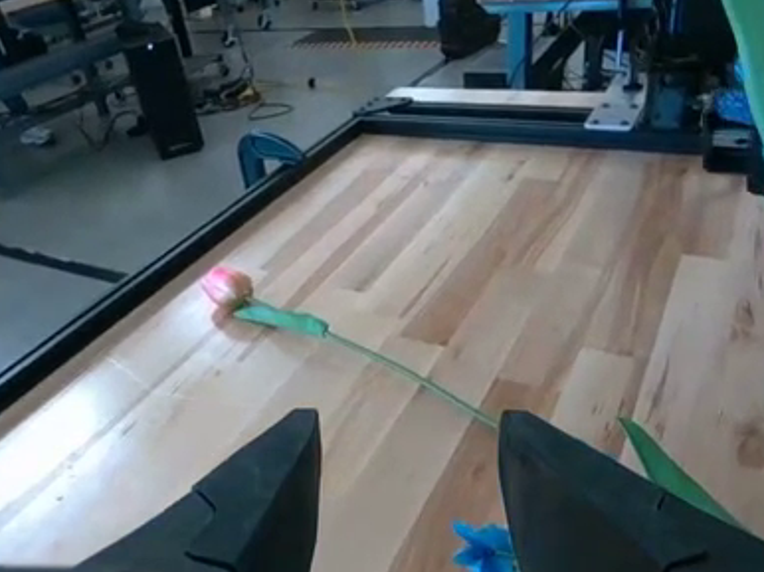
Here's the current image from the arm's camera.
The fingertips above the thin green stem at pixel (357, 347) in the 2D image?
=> No.
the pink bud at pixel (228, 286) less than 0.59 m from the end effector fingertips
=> Yes.
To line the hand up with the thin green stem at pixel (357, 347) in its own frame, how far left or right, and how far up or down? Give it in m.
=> 0.012 m left; 0.117 m down.
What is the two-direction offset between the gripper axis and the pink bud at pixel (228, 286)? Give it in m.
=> 0.118 m left; 0.088 m down.
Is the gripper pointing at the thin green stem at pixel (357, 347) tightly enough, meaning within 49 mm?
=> No.
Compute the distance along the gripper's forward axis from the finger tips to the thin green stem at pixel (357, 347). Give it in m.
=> Roughly 0.346 m.
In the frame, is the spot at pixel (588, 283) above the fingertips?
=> Yes.
